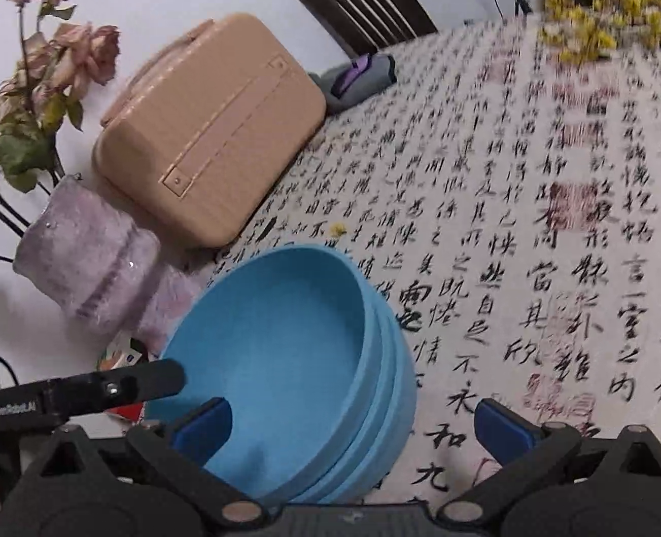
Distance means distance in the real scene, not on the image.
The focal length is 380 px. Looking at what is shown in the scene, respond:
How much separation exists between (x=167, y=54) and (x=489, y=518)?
57.1cm

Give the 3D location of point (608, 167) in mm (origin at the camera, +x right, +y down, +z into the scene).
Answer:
(220, -90, 237)

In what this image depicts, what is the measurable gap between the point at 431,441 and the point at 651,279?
178mm

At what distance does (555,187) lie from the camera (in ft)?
0.852

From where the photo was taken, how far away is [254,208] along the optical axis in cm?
51.8

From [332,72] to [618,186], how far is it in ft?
1.915

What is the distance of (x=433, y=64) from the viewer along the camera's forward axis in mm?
519

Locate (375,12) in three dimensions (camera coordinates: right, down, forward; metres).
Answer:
(0.107, -0.710, 0.861)

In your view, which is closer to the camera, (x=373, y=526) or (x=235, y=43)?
(x=373, y=526)

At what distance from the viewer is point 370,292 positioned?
170 millimetres

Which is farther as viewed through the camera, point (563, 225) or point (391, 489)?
point (563, 225)

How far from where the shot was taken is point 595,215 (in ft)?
0.733

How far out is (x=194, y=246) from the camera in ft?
1.660

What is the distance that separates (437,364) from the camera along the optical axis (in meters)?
0.238

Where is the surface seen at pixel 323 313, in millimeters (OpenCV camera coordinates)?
(-4, 28, 233)

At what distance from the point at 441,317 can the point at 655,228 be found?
173 millimetres

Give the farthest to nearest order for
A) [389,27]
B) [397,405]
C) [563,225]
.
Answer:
[389,27] → [563,225] → [397,405]

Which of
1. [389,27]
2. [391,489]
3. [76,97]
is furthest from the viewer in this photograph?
[389,27]

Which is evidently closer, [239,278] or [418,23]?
[239,278]

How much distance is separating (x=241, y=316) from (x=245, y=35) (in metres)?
0.431

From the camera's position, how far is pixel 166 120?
1.344 feet

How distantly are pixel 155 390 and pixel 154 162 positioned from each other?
0.330 metres

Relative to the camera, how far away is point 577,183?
0.814ft
